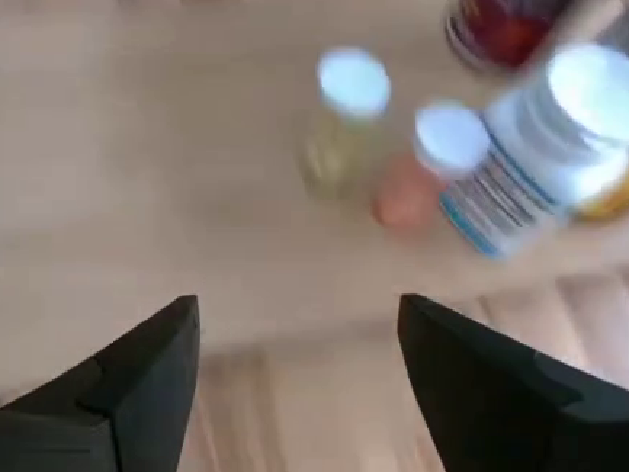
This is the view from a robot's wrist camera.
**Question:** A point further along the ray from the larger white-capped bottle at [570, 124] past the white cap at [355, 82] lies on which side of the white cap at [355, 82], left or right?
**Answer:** left

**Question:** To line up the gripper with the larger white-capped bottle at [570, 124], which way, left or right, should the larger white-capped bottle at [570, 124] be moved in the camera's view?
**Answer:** left

